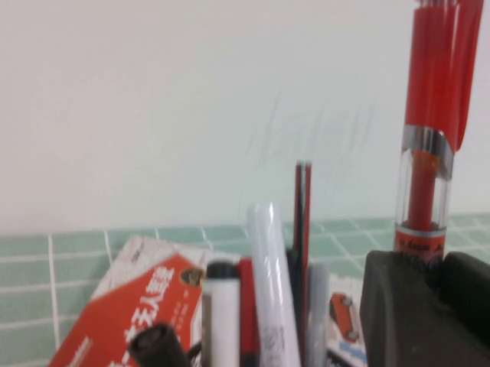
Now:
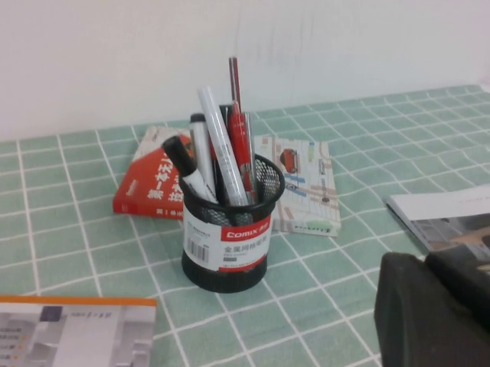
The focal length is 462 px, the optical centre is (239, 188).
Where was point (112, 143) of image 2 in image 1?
[70, 258]
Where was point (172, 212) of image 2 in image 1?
out of view
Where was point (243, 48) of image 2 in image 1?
[277, 137]
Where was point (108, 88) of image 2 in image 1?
[77, 175]
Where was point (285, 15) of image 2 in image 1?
[341, 101]
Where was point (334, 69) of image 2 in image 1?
[393, 178]
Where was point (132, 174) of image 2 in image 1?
[86, 326]
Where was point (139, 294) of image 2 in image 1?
out of view
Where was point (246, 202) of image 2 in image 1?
out of view
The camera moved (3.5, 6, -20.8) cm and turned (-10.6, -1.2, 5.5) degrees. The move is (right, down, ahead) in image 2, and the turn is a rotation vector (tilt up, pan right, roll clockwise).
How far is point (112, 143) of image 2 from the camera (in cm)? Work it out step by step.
In image 1: (70, 258)
Lens distortion: small
Corrected for the turn = (70, 258) rotated by (10.6, 1.2, -5.5) degrees = (86, 187)
Parallax in y = 187 - 143 = 44 px
Pixels from centre = 187 - 188 = -1 px
Depth = (focal length * move down - pixels from centre * move ahead) / parallax = (462 * 6 - (-1) * (-20.8)) / 44 = (2772 - 20.8) / 44 = 2751.2 / 44 = 62.5 cm
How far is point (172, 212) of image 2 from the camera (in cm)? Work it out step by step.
In image 1: out of view, so can't triangulate
Depth by eye: about 49.9 cm
